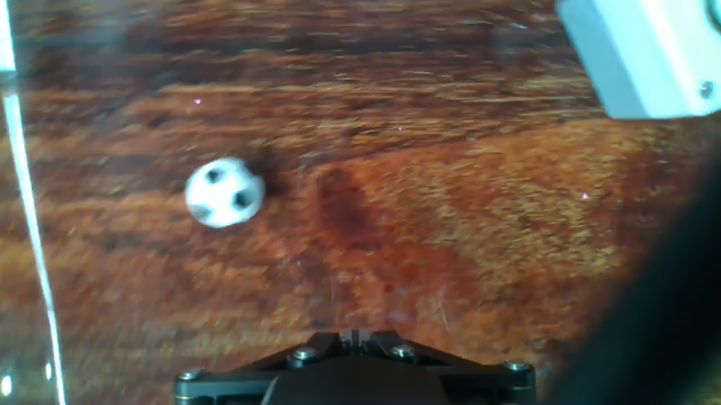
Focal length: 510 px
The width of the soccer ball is 3.9 centimeters.
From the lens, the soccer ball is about 25.1 centimeters away.
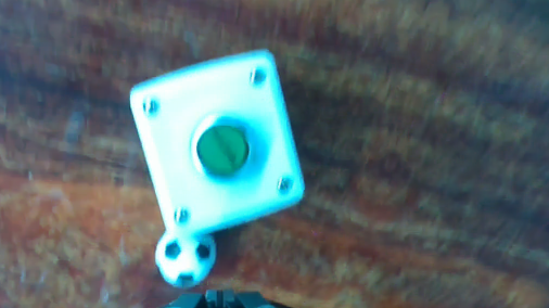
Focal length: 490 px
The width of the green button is 2.3 centimeters.
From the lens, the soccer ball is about 27.7 centimeters away.
